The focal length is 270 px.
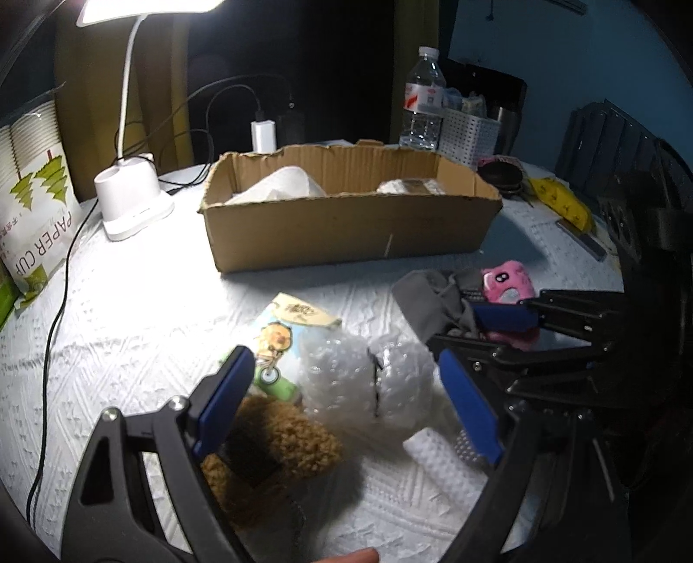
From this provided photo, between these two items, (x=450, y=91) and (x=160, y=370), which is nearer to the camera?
(x=160, y=370)

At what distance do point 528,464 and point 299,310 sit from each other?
0.14m

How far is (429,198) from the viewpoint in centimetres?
18.9

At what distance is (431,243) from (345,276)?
0.279ft

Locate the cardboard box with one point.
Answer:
(347, 225)

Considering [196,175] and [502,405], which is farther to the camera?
[196,175]

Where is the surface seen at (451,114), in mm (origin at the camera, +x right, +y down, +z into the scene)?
(221, -342, 435)

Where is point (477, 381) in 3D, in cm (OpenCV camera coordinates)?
(4.9, 3.7, 8.4)

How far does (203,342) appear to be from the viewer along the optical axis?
0.16 meters

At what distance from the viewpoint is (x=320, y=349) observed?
0.377 feet

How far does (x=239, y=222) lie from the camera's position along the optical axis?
6.81 inches

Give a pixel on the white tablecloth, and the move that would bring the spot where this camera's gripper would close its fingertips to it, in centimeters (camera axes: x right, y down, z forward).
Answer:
(130, 312), offset (-17.8, -0.8, 3.7)

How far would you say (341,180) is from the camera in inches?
11.62

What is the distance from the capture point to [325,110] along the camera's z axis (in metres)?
0.77

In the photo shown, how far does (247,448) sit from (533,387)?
11.9 cm

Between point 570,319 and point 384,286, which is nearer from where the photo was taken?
point 570,319

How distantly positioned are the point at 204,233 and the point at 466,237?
0.27m

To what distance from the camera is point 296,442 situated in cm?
9.7

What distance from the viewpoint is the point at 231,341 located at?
16.5 centimetres

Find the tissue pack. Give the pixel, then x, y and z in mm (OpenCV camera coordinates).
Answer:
[286,334], at (-32, 30, 144)

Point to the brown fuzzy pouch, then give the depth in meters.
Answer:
(282, 451), 0.092 meters
